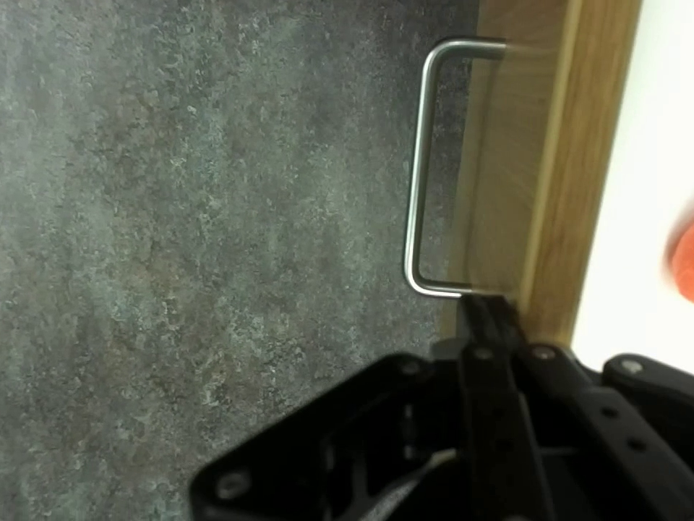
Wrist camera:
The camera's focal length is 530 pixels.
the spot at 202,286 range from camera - 114.0 cm
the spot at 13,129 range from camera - 106.4 cm
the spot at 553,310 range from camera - 14.8 cm
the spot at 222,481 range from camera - 8.9 cm
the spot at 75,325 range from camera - 120.0 cm
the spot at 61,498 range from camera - 136.0 cm
